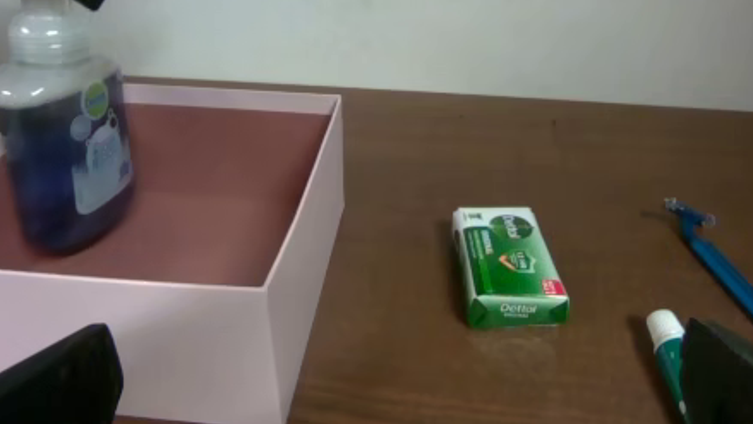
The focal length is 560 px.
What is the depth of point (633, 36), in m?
0.58
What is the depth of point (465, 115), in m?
0.58
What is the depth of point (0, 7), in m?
0.63
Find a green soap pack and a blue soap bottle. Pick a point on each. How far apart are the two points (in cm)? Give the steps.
Green soap pack: at (512, 275), depth ≈ 32.4 cm
Blue soap bottle: at (57, 86), depth ≈ 30.0 cm
Difference across the image ≈ 27.3 cm
Depth difference = 32.4 − 30.0 = 2.4 cm
Distance = √(difference across the image² + depth difference²) = √(27.3² + 2.4²) = 27.4 cm
